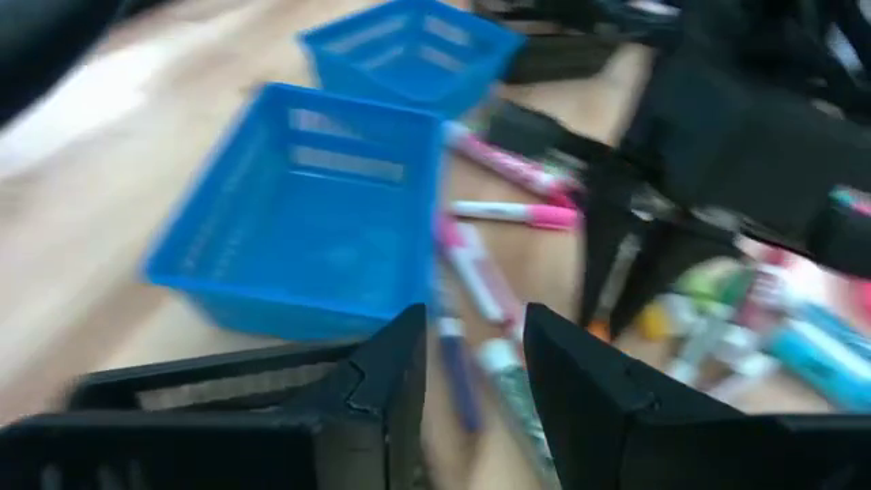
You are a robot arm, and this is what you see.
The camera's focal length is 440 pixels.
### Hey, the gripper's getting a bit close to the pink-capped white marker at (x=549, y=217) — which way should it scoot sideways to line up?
Right.

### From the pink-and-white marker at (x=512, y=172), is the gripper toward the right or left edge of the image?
Left.

